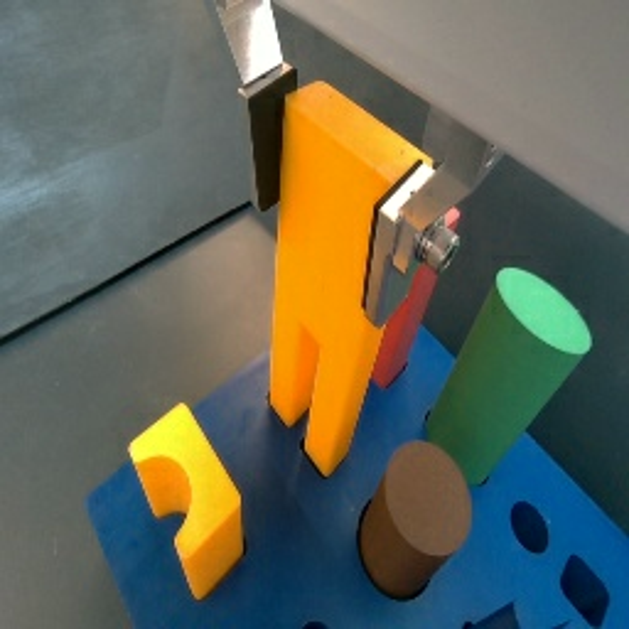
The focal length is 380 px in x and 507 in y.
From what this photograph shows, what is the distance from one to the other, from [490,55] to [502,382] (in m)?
0.144

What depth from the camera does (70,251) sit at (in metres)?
0.322

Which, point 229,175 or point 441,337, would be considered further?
point 229,175

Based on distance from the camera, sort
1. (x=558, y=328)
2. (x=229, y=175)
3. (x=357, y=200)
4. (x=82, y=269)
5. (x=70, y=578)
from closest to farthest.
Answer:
(x=357, y=200) < (x=558, y=328) < (x=70, y=578) < (x=82, y=269) < (x=229, y=175)

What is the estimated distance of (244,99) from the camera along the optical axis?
0.125 meters

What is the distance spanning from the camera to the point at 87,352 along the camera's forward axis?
306 mm

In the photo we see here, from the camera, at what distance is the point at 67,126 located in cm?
32.7

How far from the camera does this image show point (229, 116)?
412mm

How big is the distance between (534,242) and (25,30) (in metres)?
0.420

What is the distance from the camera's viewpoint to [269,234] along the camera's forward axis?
15.86 inches

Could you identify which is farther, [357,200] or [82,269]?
[82,269]

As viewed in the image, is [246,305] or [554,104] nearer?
[554,104]

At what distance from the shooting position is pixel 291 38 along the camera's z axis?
379 mm

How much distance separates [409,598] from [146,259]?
299 millimetres

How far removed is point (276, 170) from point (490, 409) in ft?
0.455

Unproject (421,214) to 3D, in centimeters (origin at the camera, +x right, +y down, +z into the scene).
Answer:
(3.0, -2.0, 10.0)

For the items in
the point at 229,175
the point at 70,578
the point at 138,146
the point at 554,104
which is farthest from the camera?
the point at 229,175

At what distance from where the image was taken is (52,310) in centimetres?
31.5

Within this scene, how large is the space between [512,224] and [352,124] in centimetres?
20.4

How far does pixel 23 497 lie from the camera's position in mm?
246

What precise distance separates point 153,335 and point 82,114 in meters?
0.161

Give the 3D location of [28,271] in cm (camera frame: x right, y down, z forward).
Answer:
(-22.5, -2.6, 30.5)

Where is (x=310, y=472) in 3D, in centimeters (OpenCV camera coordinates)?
(0.2, 7.0, 22.5)
